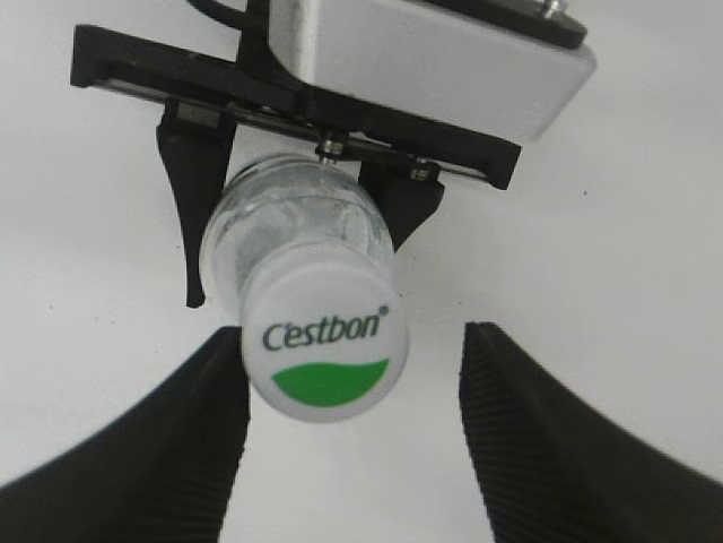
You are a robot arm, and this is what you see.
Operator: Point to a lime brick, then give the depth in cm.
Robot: No lime brick visible
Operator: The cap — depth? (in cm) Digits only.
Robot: 9.9
